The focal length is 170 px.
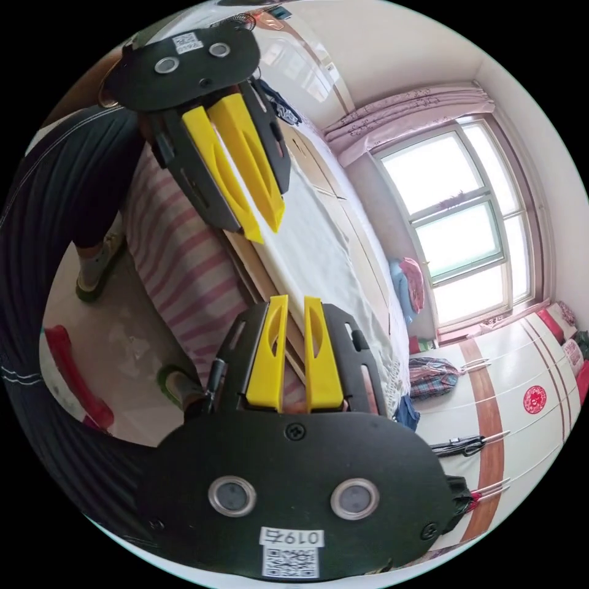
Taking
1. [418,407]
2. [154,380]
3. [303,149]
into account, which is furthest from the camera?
[418,407]

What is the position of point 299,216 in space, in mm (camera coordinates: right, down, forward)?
(5, -213, 423)

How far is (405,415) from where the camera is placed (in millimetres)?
685

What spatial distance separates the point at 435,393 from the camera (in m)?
1.702

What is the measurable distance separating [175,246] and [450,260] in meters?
3.899

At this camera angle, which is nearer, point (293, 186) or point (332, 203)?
point (293, 186)

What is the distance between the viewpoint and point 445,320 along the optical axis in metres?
2.952

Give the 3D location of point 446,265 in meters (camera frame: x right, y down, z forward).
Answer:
(2.872, -0.620, 2.536)

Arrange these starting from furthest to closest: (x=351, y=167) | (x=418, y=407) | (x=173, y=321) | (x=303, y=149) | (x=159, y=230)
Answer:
(x=351, y=167) → (x=418, y=407) → (x=303, y=149) → (x=173, y=321) → (x=159, y=230)

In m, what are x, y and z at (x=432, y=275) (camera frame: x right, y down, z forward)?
(2.614, -0.424, 2.727)

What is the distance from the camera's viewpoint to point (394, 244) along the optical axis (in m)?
2.615

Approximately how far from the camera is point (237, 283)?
28.7 cm

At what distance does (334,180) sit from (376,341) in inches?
47.52

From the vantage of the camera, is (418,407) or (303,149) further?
(418,407)

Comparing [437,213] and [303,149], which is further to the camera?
[437,213]

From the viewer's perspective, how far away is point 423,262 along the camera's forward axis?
2.542 metres

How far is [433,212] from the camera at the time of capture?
7.490 ft

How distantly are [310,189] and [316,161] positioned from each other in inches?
26.89

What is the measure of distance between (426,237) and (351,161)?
1.875 m

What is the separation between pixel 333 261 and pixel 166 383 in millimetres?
906

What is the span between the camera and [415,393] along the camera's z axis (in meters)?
1.851

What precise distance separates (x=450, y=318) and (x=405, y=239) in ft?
6.933

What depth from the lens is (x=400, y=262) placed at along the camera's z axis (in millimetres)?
2156
